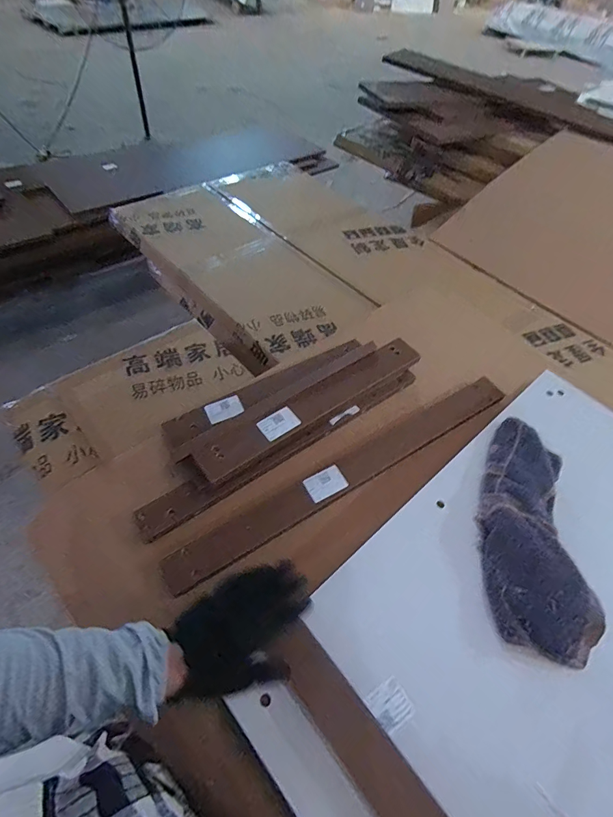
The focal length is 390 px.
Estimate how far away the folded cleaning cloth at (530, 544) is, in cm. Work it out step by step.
Endpoints: (503, 419), (575, 669)
True size ≈ 34.9 cm
Size in the image = sqrt((575 - 503)^2 + (669 - 419)^2) = 260 px
Depth = focal length * true size / size in the image = 390 * 34.9 / 260 = 52.4 cm
